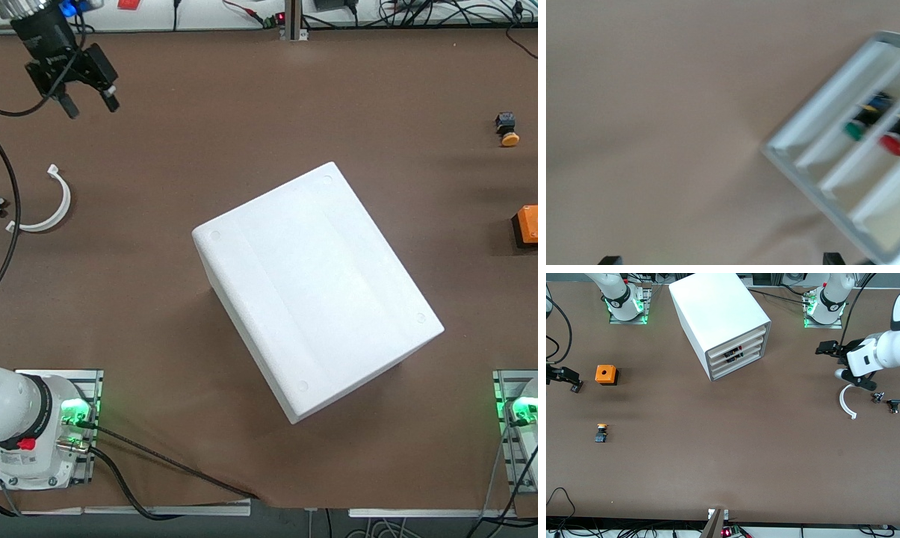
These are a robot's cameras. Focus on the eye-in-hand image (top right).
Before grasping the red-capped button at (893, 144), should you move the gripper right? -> Yes
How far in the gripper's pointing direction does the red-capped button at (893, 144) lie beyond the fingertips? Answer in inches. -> 11.1 inches
